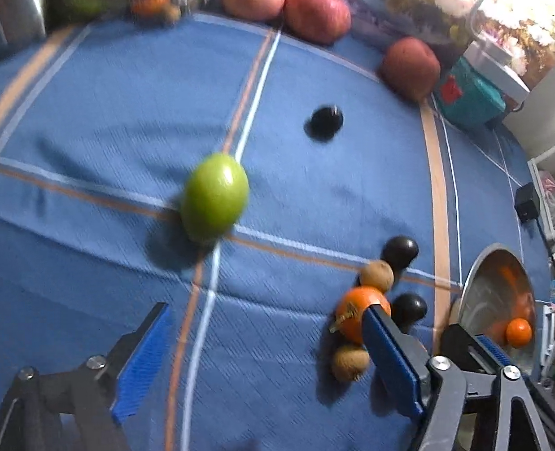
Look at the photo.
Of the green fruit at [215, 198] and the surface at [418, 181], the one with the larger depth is the surface at [418, 181].
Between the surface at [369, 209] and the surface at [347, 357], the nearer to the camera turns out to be the surface at [347, 357].
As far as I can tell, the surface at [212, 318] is 15.1 cm from the camera.
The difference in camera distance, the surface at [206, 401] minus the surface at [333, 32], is -11.2 cm.
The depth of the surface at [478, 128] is 35.6 cm.
